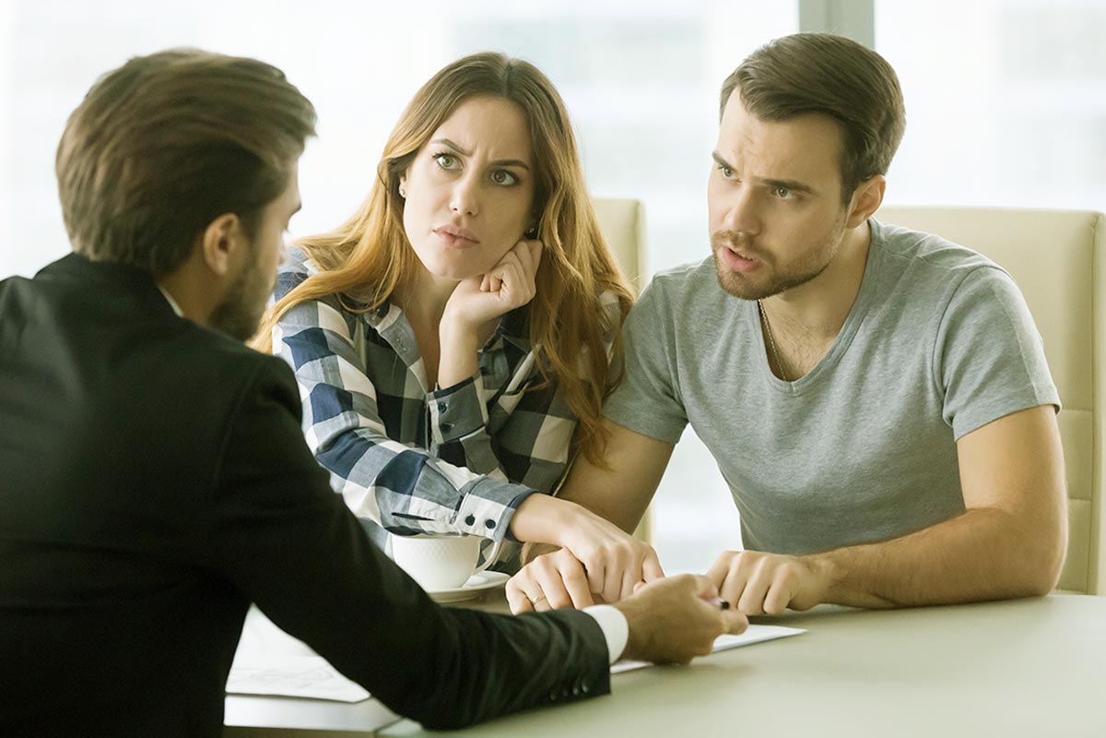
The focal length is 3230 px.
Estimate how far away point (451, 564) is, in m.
2.70
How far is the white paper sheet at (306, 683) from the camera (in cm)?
249.1
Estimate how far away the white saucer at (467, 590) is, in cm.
272.7
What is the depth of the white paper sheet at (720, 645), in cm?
257.3
